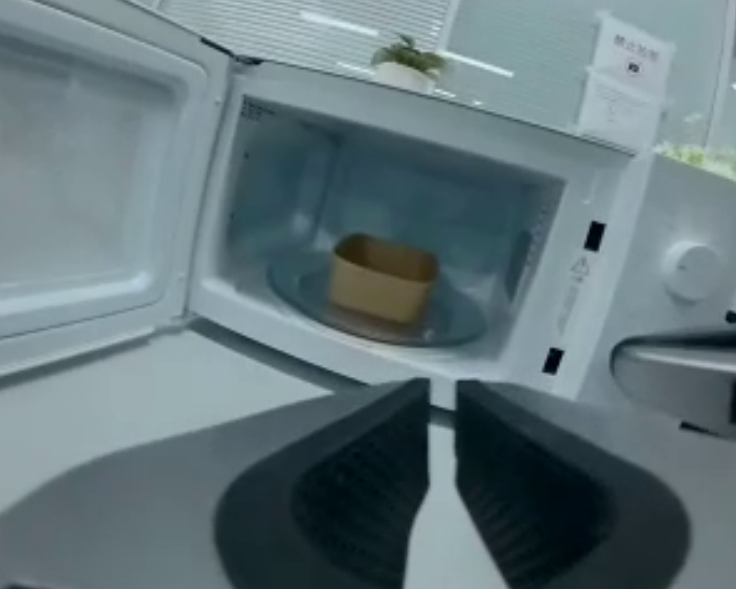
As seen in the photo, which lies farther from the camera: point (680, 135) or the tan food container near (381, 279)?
Point (680, 135)
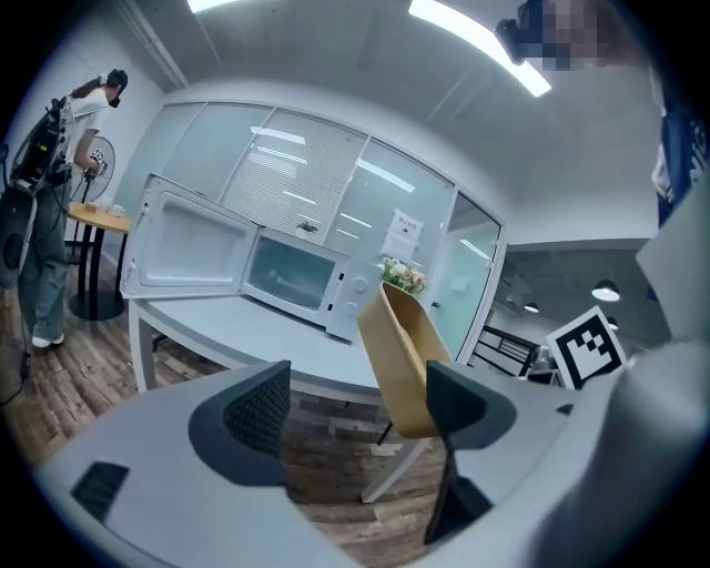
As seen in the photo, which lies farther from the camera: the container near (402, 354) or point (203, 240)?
Point (203, 240)
